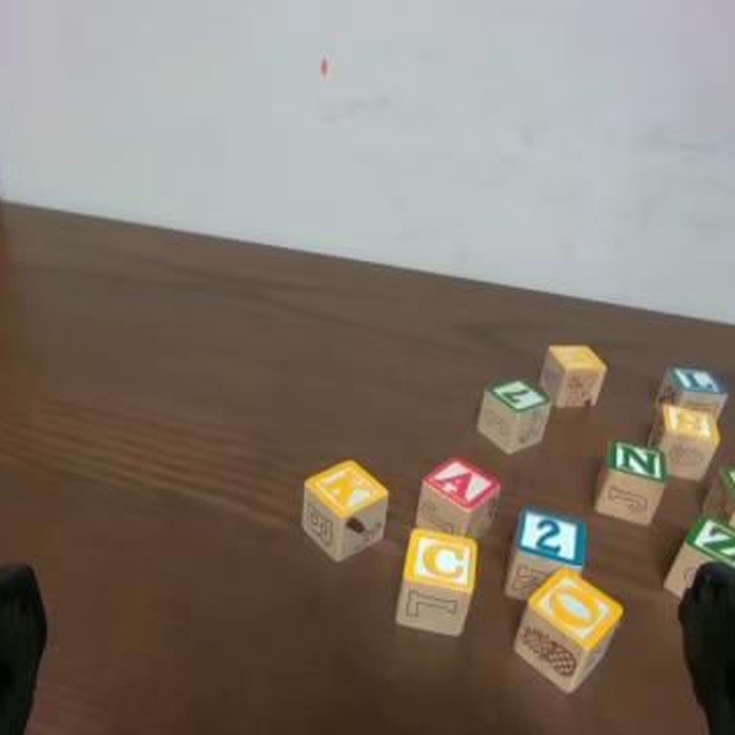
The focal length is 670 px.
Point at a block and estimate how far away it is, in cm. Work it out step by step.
Position in the image: (572, 613)
Endpoints: (538, 668), (593, 587)
Apparent size = sqrt((593 - 538)^2 + (668 - 587)^2) = 98 px
Real size: about 4.0 cm
Depth = focal length * real size / apparent size = 670 * 4.0 / 98 = 27.3 cm
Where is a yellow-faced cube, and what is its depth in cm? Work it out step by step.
Position in the image: (572, 376)
Endpoints: (542, 376), (605, 376)
Apparent size = 605 - 542 = 63 px
Real size: about 4.1 cm
Depth = focal length * real size / apparent size = 670 * 4.1 / 63 = 43.6 cm
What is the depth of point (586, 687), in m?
0.271
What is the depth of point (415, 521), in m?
0.344
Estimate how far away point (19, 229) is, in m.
0.638
